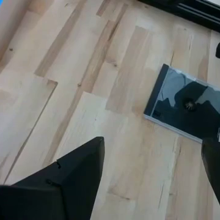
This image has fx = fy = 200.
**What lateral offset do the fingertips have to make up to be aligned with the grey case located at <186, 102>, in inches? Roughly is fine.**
3 inches right

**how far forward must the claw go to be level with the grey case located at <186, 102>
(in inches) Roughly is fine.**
approximately 10 inches

